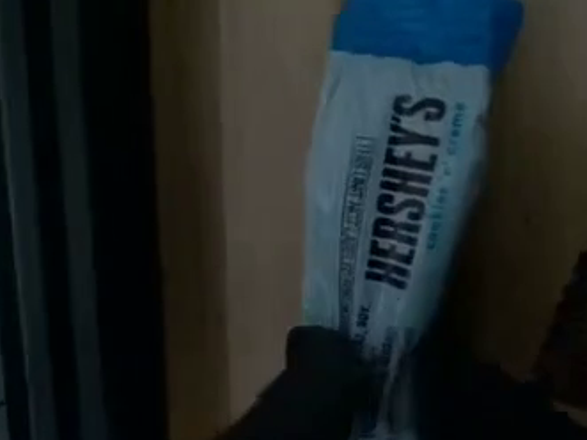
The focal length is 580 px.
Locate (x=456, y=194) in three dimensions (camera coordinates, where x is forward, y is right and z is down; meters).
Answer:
(0.076, 0.022, -0.003)

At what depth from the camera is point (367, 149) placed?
8.0 cm

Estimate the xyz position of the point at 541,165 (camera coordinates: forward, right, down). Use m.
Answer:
(0.081, 0.036, -0.008)

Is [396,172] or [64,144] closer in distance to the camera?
[396,172]

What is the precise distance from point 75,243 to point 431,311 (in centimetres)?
6.7

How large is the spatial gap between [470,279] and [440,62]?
33 millimetres

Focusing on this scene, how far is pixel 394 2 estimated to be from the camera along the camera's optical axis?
0.079 metres

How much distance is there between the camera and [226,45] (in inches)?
3.91

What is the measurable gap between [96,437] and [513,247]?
3.45 inches

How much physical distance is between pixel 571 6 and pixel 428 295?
4.4 centimetres

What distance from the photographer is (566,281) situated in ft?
0.269

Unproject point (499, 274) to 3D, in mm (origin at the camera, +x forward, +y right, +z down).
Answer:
(86, 32, 8)

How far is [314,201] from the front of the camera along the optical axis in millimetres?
85

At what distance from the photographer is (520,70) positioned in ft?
0.262

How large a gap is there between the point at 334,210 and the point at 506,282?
0.095 ft

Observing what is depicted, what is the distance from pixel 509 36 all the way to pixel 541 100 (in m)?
0.011

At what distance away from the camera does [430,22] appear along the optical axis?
0.076 m

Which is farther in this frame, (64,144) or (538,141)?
(64,144)

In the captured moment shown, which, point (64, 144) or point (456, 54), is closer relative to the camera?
point (456, 54)

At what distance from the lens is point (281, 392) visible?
7.5 centimetres

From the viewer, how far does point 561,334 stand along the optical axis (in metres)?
0.083
